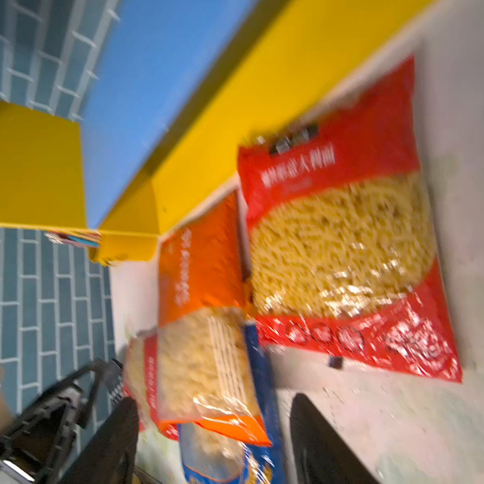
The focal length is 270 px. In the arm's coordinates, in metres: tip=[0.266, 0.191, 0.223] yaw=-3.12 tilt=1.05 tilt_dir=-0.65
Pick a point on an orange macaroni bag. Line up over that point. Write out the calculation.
Orange macaroni bag: pixel (196, 358)
Where the gripper would land: (404, 338)
Error right in the image: about -0.193 m
Error up in the image: about -0.045 m
Image right, in the arm's axes = (cos(yaw), sin(yaw)) = (cos(-3.12), sin(-3.12)) = (-1.000, -0.022)
Image up, in the arm's axes = (-sin(yaw), cos(yaw)) = (0.022, -1.000)
Move = error right * image right + error up * image up = -0.193 * (-1.000, -0.022) + (-0.045) * (0.022, -1.000) = (0.192, 0.049) m
New position = tip + move = (0.266, 0.191) + (0.192, 0.049) = (0.458, 0.240) m
Distance to move = sqrt(0.192^2 + 0.049^2) = 0.198 m
Lined up to begin with (within 0.02 m)? 0.198 >= 0.02, so no
